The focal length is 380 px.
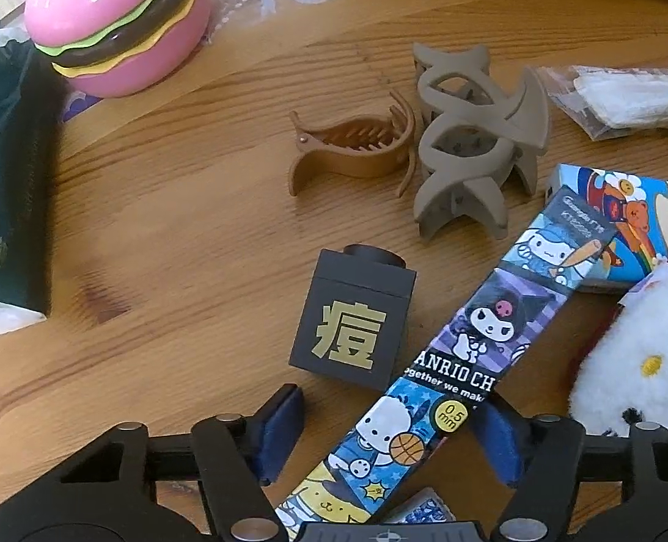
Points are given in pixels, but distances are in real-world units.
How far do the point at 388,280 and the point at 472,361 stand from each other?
3.7 centimetres

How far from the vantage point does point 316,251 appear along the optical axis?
0.15 metres

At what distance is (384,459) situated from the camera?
0.10m

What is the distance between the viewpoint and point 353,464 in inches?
4.12

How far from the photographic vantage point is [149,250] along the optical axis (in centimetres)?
17.1

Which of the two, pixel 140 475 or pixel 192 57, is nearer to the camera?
pixel 140 475

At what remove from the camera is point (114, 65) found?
5.99 inches

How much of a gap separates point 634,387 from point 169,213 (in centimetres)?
21.1

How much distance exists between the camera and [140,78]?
172 millimetres

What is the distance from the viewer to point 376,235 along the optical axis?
153 mm

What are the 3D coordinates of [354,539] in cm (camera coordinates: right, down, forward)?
(0.2, 4.6, 5.3)

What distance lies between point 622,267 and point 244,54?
0.722 feet

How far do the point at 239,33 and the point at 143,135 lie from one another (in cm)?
8.2

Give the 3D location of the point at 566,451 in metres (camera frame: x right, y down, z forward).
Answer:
(0.053, 0.042, 0.068)

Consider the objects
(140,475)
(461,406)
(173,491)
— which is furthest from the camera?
(173,491)

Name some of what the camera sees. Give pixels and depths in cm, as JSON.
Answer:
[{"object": "long cartoon-printed pen box", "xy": [455, 362], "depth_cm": 10.3}]

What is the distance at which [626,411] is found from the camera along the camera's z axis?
3.73 inches

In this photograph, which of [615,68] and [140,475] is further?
[615,68]
